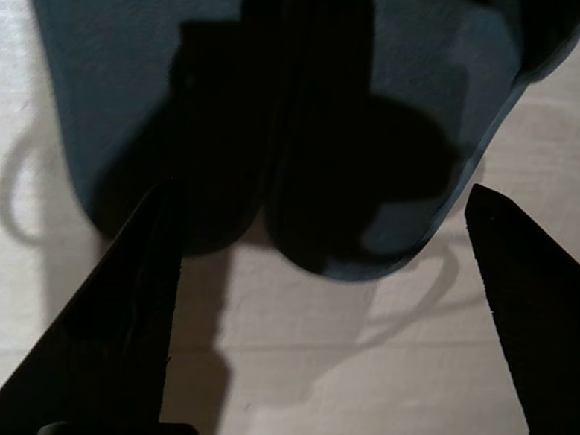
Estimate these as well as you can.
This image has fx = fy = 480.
Q1. Depth order question: does pixel [75, 63] come after pixel [270, 403] going away from the camera?
A: Yes
B: No
A1. B

Q2. is pixel [406, 161] behind pixel [228, 278] depth-wise
A: Yes
B: No
A2. B

Q3. Checking: how far is pixel [66, 141] from my camera right now?
A: 17.8 cm
B: 5.8 cm
C: 10.2 cm
A3. A

Q4. I need the actual distance from pixel [270, 403] to pixel [228, 278], not the on-screen one.
A: 7.2 cm
B: 5.1 cm
C: 10.1 cm
A4. C

Q5. i need the depth for pixel [496, 363]
A: 109.3 cm
B: 30.0 cm
C: 46.2 cm
D: 71.0 cm
A5. B

Q6. What is the distance between the camera and pixel [232, 241]?
A: 34.1 cm
B: 53.3 cm
C: 14.0 cm
D: 21.8 cm
A6. D

Q7. Find the real distance, not the image one, between pixel [496, 363] and pixel [66, 141].
A: 14.5 cm
B: 27.2 cm
A7. B

